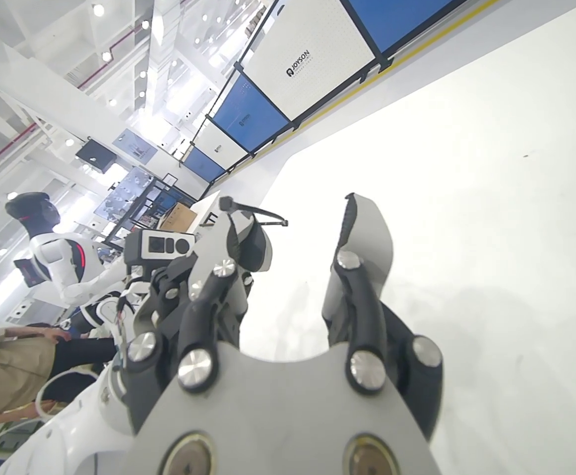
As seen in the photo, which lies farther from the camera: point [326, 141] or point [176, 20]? point [176, 20]
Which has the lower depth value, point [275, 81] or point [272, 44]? point [272, 44]
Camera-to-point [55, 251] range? 3.6 ft
